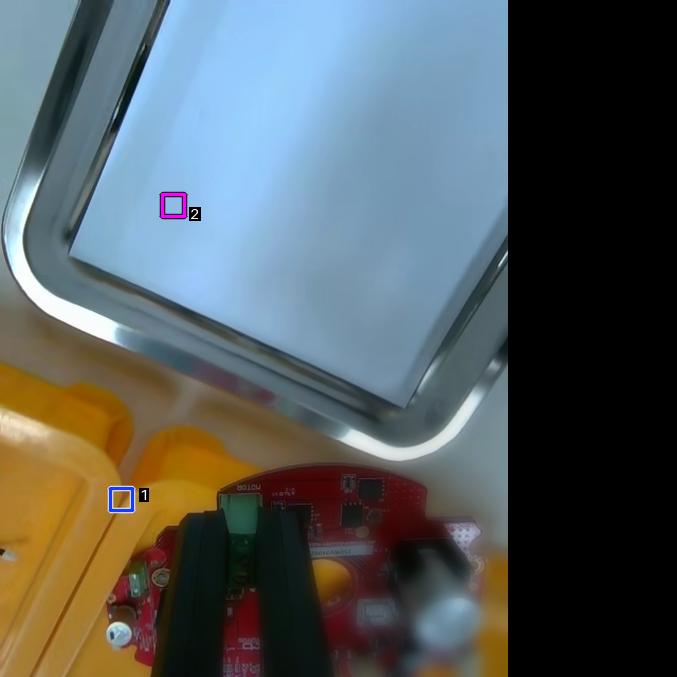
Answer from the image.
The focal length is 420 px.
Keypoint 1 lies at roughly 190 mm from the camera.
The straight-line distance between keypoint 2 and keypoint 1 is 145 mm.
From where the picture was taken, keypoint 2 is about 214 mm away.
